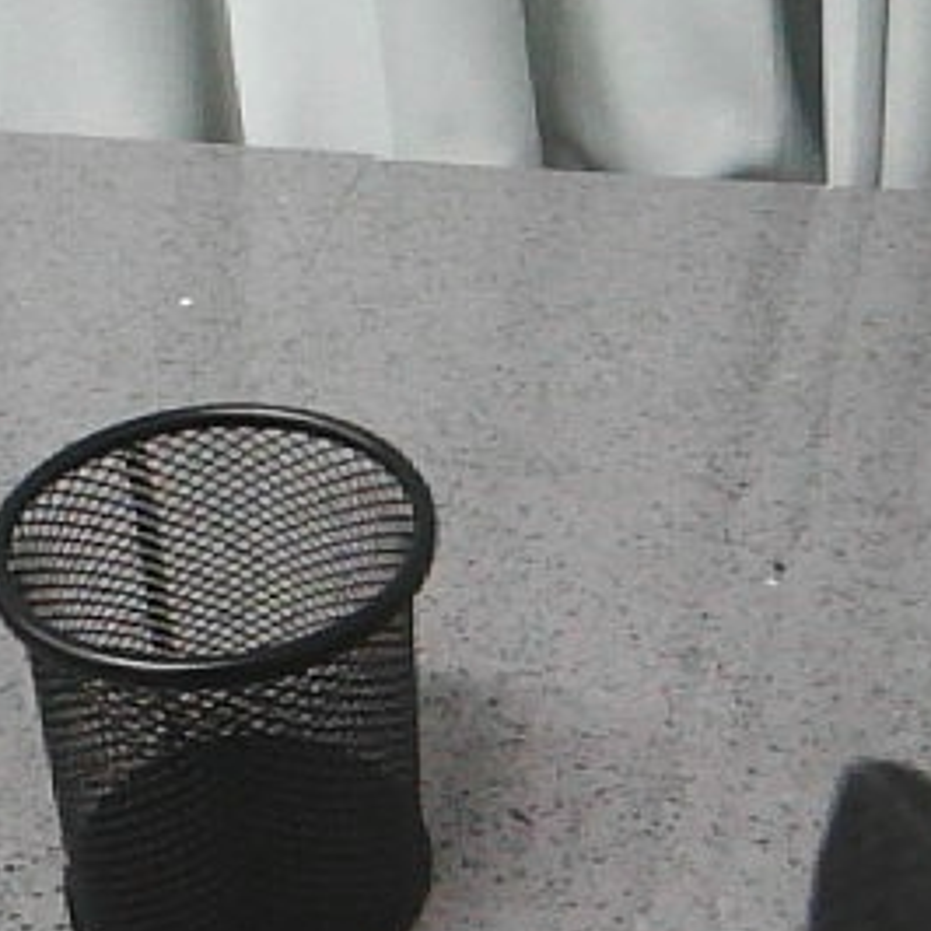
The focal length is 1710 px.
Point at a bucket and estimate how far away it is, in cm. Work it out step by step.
Position in the image: (218, 701)
Opposite edges: (40, 710), (418, 710)
Span in pixels = 418 − 40 = 378 px
Actual span ≈ 7.5 cm
Distance = focal length × actual span ÷ span in pixels = 1710 × 7.5 ÷ 378 = 33.9 cm
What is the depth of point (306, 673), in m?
0.310
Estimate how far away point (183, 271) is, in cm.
63.5
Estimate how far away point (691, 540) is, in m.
0.483
